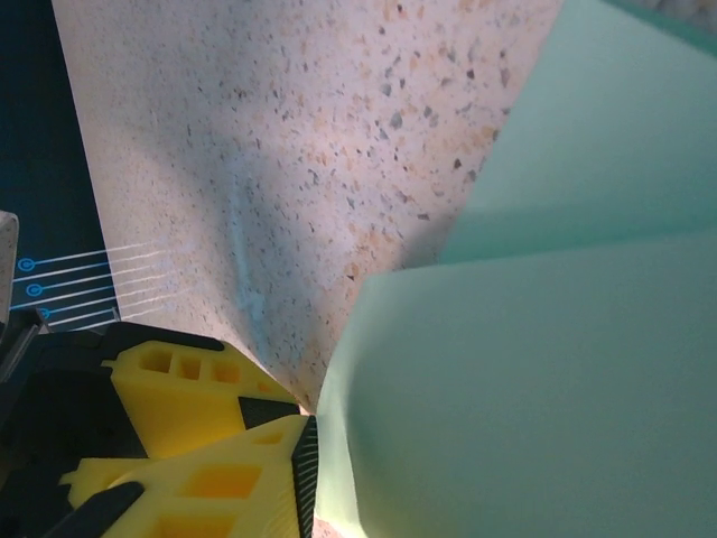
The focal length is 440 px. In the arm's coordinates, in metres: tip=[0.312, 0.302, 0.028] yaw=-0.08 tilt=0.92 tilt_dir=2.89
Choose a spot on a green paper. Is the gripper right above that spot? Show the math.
Green paper: pixel (521, 395)
Where the gripper would land: (392, 423)
Error right in the image ≈ 0.027 m
Error up in the image ≈ 0.020 m
Image right, in the arm's axes = (cos(yaw), sin(yaw)) = (cos(-0.08), sin(-0.08)) = (0.997, -0.080)
Image up, in the arm's axes = (-sin(yaw), cos(yaw)) = (0.080, 0.997)
Move = error right × image right + error up × image up = 0.027 × (0.997, -0.080) + 0.020 × (0.080, 0.997) = (0.029, 0.018) m
Goal = tip + move = (0.312, 0.302) + (0.029, 0.018) = (0.341, 0.320) m
Distance to move = √(0.029² + 0.018²) = 0.034 m
Lined up (within 0.02 m)? 0.034 ≥ 0.02, so no
